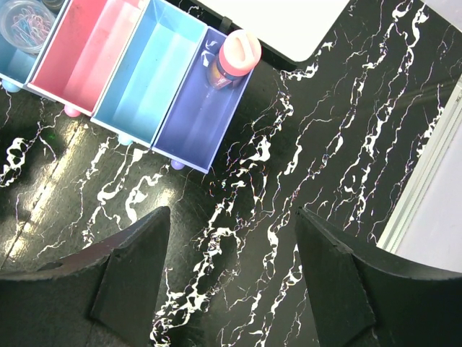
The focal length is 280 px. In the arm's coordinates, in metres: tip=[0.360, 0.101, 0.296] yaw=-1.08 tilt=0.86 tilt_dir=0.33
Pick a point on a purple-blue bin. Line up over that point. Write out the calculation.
Purple-blue bin: at (198, 118)
Going straight down, the gripper lands at: (199, 184)
Gap right in the picture ≈ -0.001 m
Gap up in the picture ≈ 0.097 m
Picture right, in the arm's axes = (cos(yaw), sin(yaw)) = (cos(-1.08), sin(-1.08)) = (0.471, -0.882)
Picture up, in the arm's axes = (-sin(yaw), cos(yaw)) = (0.882, 0.471)
Move = gap right × picture right + gap up × picture up = -0.001 × (0.471, -0.882) + 0.097 × (0.882, 0.471) = (0.085, 0.047) m
Target = tip + move = (0.360, 0.101) + (0.085, 0.047) = (0.445, 0.148) m
Length of the move = √(0.085² + 0.047²) = 0.097 m
Lined up already (within 0.02 m)? 0.097 ≥ 0.02, so no
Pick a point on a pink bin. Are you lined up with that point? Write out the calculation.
Pink bin: at (95, 30)
Going straight down, the gripper lands at: (199, 184)
Gap right in the picture ≈ -0.141 m
Gap up in the picture ≈ 0.215 m
Picture right, in the arm's axes = (cos(yaw), sin(yaw)) = (cos(-1.08), sin(-1.08)) = (0.471, -0.882)
Picture up, in the arm's axes = (-sin(yaw), cos(yaw)) = (0.882, 0.471)
Move = gap right × picture right + gap up × picture up = -0.141 × (0.471, -0.882) + 0.215 × (0.882, 0.471) = (0.123, 0.226) m
Target = tip + move = (0.360, 0.101) + (0.123, 0.226) = (0.483, 0.327) m
Length of the move = √(0.123² + 0.226²) = 0.257 m
Lined up (within 0.02 m)? 0.257 ≥ 0.02, so no
